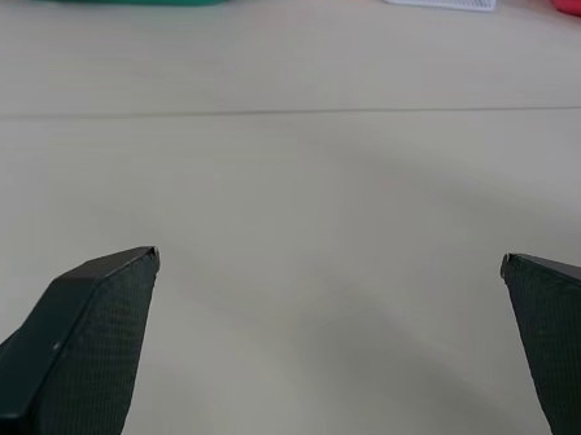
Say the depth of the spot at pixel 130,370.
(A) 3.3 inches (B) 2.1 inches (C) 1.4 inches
(A)

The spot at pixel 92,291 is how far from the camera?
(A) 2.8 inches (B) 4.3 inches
(A)

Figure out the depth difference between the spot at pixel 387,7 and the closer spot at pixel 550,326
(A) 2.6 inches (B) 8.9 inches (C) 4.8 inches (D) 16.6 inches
(D)

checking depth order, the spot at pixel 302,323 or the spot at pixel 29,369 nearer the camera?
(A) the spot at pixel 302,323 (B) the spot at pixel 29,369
(B)

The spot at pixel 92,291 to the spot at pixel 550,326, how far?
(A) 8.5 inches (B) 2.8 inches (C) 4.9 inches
(B)

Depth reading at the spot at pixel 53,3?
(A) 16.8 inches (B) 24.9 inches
(A)

